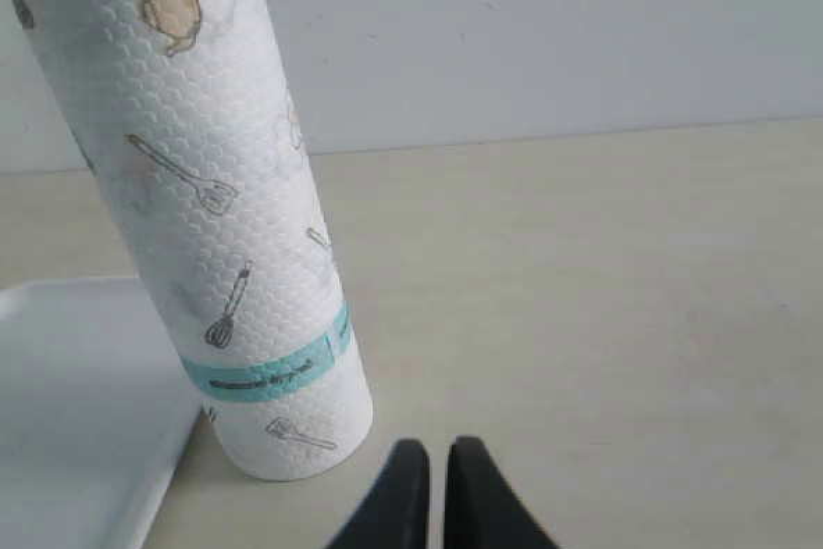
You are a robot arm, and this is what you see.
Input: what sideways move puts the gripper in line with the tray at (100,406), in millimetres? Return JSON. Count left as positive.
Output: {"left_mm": 196}
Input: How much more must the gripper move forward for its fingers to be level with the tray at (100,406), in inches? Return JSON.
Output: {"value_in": 10.1}
